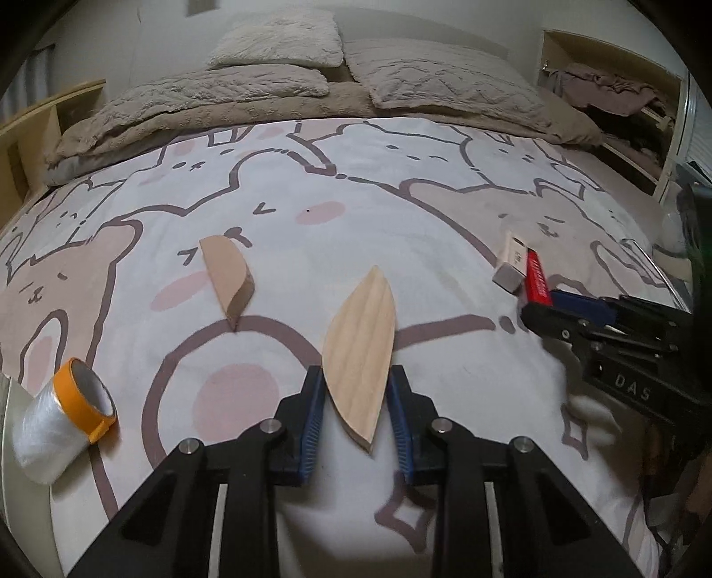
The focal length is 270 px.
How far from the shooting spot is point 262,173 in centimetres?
28.3

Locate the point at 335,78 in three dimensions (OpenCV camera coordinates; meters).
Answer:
(-0.051, -0.658, 0.592)

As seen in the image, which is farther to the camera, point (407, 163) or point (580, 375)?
point (407, 163)

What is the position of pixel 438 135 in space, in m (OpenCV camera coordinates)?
(0.161, -0.318, 0.424)

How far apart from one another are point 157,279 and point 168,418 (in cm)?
11.9

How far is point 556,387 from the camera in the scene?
120 mm

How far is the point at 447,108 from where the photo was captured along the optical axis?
54.9 centimetres

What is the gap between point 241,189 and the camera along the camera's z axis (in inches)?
10.18

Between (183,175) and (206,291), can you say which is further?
(183,175)

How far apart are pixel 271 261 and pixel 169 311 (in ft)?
0.26

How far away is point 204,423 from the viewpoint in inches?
4.19

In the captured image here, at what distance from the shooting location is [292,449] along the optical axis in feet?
0.23

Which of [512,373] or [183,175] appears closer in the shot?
[512,373]

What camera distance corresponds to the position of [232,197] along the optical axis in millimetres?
248

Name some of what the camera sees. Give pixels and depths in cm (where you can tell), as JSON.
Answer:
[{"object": "orange core", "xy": [66, 418]}, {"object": "lighter", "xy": [536, 276], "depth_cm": 16.8}, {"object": "beige blanket", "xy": [276, 84], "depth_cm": 45.7}, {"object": "half-moon wooden block", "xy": [229, 279], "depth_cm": 15.3}, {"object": "cartoon-animal bedspread", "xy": [356, 200], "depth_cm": 23.9}]

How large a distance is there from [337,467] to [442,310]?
105 millimetres

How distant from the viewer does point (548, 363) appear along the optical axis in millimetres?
131

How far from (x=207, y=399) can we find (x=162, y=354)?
1.82 inches
